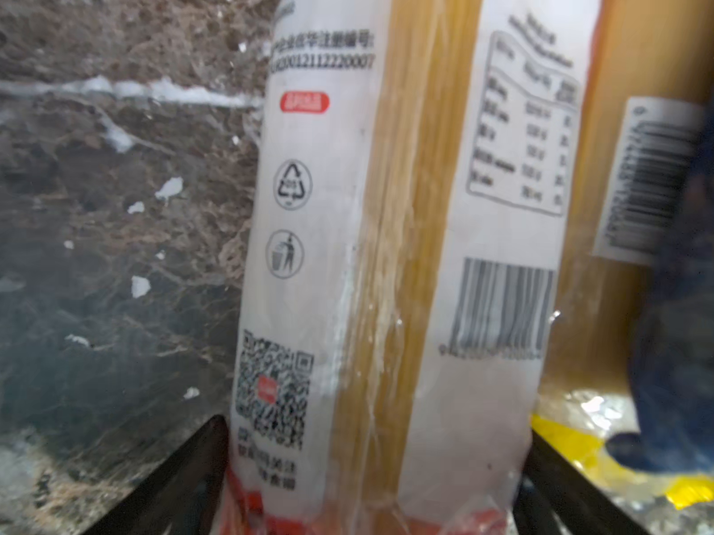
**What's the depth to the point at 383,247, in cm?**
6.3 cm

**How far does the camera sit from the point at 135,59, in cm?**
9.0 cm

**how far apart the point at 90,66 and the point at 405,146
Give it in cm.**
10.0 cm

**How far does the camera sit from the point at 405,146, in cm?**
6.1 cm

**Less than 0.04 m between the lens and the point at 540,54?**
no

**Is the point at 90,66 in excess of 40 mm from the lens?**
yes

